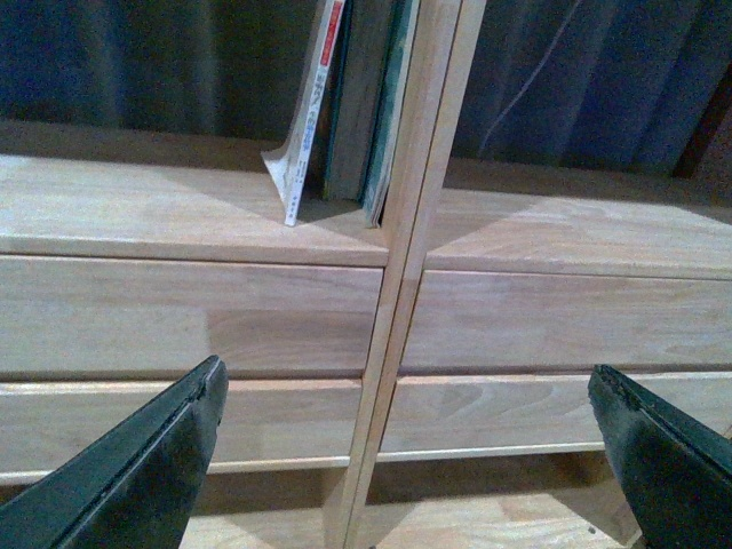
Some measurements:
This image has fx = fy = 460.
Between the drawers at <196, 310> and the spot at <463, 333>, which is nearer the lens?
drawers at <196, 310>
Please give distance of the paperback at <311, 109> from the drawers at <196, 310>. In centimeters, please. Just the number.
21.0
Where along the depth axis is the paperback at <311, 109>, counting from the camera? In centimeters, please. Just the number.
38.0
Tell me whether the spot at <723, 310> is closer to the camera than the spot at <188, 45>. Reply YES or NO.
YES
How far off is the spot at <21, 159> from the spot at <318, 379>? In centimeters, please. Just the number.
40.1
